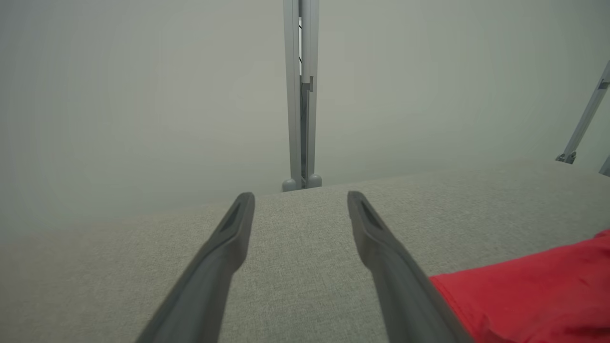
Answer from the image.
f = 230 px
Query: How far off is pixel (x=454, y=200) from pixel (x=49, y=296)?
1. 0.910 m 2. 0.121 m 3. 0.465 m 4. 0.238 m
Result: 3
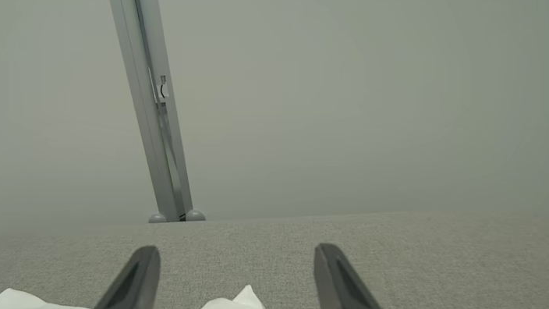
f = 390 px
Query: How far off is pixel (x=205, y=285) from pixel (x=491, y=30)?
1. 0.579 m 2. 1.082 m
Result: 1
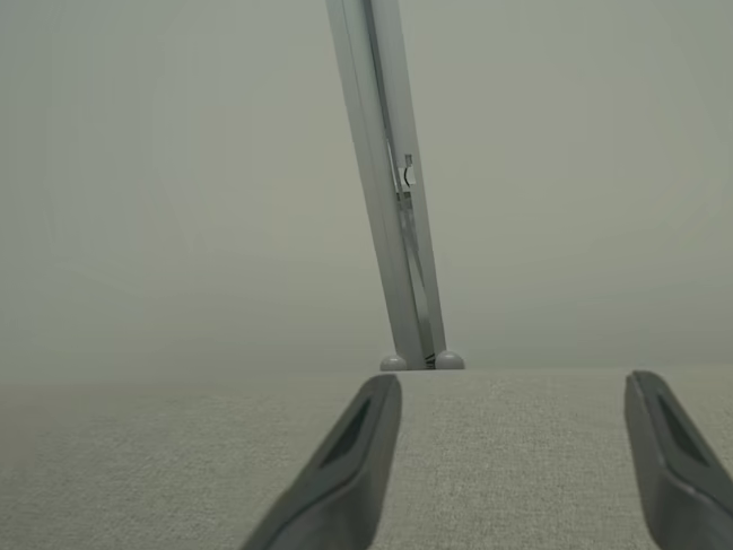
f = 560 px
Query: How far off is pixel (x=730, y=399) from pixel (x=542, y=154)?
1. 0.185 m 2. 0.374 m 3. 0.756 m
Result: 2
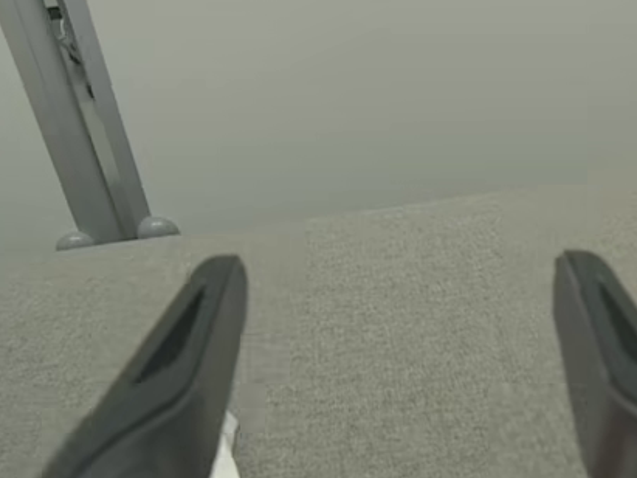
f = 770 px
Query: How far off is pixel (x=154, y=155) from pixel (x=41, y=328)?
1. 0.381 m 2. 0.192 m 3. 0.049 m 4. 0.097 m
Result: 1
